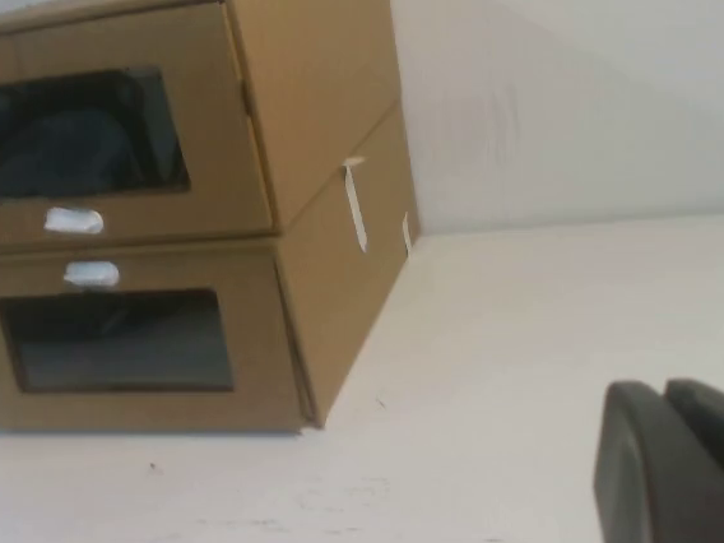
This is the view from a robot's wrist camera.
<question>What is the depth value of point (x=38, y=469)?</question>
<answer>The depth is 55.2cm.</answer>
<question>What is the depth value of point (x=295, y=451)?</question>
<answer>The depth is 52.0cm.</answer>
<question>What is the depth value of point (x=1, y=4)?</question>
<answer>The depth is 85.8cm.</answer>
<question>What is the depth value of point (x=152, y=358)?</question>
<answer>The depth is 55.9cm.</answer>
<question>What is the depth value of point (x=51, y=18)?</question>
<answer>The depth is 46.4cm.</answer>
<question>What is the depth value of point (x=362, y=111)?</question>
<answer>The depth is 69.2cm.</answer>
